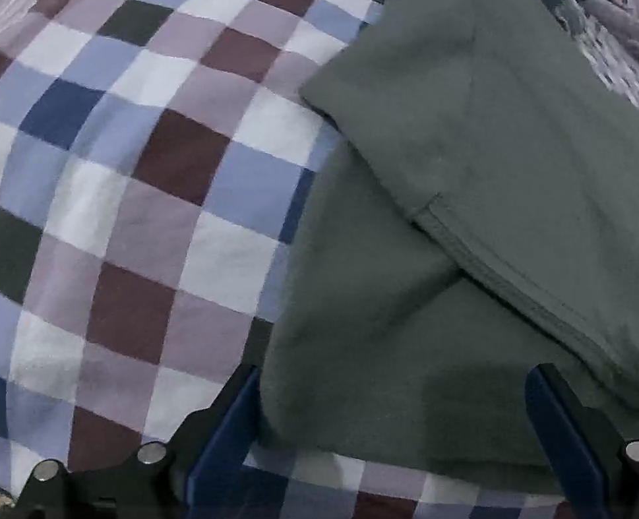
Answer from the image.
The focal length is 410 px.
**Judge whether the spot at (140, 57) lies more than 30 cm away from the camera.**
no

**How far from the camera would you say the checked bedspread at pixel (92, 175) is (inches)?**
That's 4.1 in.

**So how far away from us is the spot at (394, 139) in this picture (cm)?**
12.2 cm from the camera.

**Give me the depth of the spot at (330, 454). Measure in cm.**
Around 11.4 cm.

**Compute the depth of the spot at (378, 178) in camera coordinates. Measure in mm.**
117 mm or so.

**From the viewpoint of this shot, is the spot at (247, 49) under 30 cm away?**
yes

